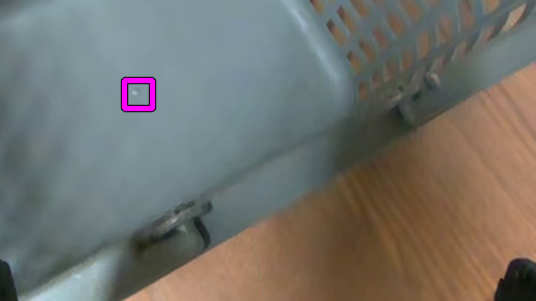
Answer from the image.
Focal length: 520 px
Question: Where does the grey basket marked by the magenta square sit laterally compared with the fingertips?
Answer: 3.9 inches to the left

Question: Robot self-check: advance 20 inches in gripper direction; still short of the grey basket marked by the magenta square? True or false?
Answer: false

